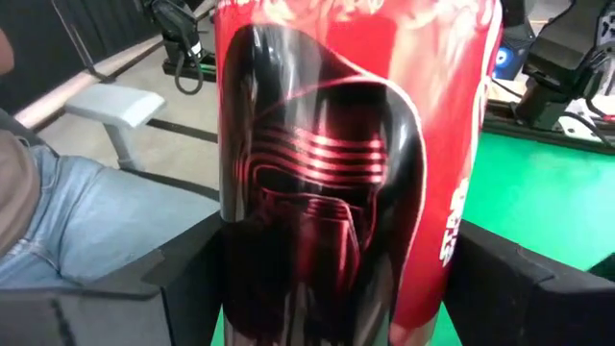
farther from lens, the surface at <116, 71> or the surface at <515, 115>: surface at <116, 71>
lens-to-surface at <154, 128> distance (cm): 170
the surface at <578, 134> z distance from camera (cm): 46
depth of the surface at <337, 120> (cm): 6
the surface at <112, 200> camera range (cm): 54
the surface at <292, 175> z distance from camera (cm): 7
dist the surface at <292, 175> to the surface at <154, 128> (cm): 185
the surface at <112, 200> → the surface at <515, 115> length (cm): 68
